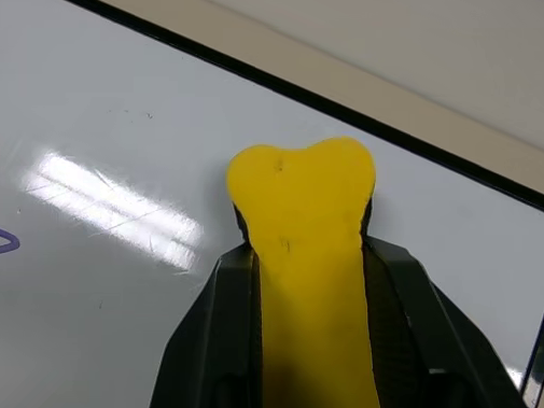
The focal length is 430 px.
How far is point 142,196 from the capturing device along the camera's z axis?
122 millimetres

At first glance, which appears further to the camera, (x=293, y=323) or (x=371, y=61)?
(x=371, y=61)

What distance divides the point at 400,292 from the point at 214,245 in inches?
2.33

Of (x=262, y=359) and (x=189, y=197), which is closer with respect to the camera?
(x=262, y=359)

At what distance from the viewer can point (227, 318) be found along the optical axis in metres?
0.069

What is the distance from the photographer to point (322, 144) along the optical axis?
108 mm

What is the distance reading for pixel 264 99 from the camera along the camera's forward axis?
13.0 cm

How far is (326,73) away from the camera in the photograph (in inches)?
5.31

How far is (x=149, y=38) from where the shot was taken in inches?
5.36

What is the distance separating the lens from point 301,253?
0.096 metres

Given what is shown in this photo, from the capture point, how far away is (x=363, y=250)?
0.317 feet

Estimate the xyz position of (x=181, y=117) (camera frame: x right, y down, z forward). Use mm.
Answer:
(-27, -26, 128)

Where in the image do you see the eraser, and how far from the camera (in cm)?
(305, 283), 9.4 cm

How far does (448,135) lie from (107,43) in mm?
110

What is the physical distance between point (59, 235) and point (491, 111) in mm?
135

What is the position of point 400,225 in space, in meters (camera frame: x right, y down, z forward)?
(0.035, 0.006, 0.115)

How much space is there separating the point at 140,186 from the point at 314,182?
5.2cm
